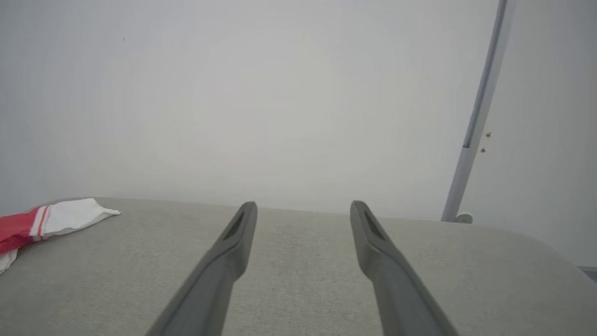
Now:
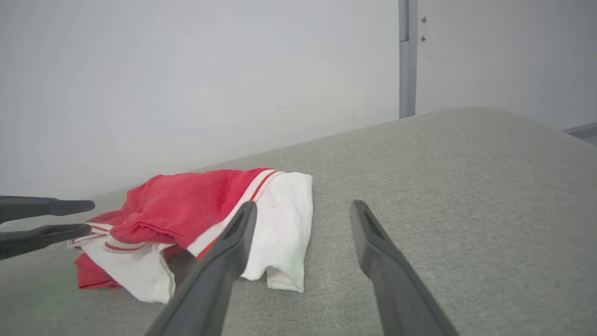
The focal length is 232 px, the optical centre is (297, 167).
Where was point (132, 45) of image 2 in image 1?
[230, 88]
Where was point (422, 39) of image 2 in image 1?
[482, 150]
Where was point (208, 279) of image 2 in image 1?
on the gripper
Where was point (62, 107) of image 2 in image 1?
[153, 116]
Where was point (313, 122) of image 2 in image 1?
[359, 194]
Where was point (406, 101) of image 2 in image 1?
[452, 200]
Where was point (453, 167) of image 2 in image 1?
[495, 306]
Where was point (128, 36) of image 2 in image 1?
[230, 81]
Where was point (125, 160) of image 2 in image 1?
[184, 173]
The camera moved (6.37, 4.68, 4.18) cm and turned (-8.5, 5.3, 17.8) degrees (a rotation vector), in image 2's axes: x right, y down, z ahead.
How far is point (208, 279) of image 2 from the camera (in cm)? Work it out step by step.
In image 1: it moves with the camera, so can't triangulate
Depth: about 7.0 cm
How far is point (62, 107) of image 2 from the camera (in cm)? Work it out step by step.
In image 1: (153, 116)
Lens distortion: too large to triangulate
Depth: about 48.2 cm
